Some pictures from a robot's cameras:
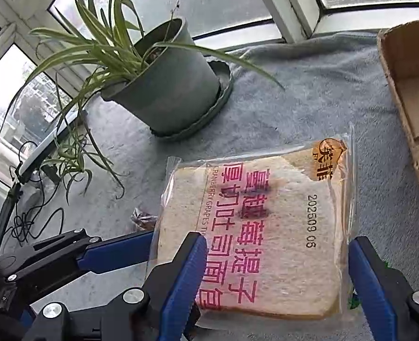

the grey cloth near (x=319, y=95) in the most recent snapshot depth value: 29.6 cm
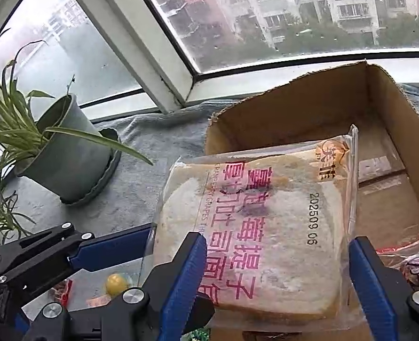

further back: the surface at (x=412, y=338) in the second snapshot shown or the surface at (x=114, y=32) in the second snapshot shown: the surface at (x=114, y=32) in the second snapshot shown
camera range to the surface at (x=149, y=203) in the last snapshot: 35.3 cm
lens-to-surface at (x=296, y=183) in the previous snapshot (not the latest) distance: 12.2 cm
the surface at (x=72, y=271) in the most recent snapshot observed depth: 15.2 cm
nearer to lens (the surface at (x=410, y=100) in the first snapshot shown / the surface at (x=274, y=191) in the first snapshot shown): the surface at (x=274, y=191) in the first snapshot shown
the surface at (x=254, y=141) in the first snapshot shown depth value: 31.7 cm
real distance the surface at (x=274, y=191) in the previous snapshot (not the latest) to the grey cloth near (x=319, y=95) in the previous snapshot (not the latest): 21.3 cm
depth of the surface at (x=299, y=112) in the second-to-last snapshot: 29.9 cm
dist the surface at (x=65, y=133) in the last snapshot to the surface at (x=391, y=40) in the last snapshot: 42.9 cm
